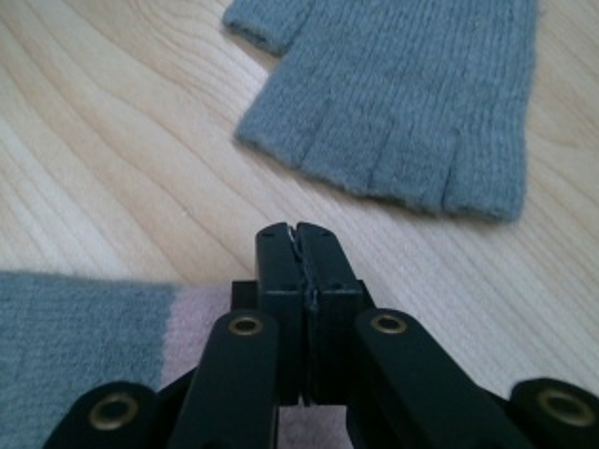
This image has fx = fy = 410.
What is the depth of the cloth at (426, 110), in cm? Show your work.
Physical size ≈ 9.1 cm
Opposite edges: (248, 110), (523, 110)
Apparent size = 523 − 248 = 275 px
Distance from the camera = focal length × physical size ÷ apparent size = 410 × 9.1 ÷ 275 = 13.6 cm
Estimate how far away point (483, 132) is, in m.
0.131
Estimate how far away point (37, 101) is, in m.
0.146
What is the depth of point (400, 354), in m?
0.062
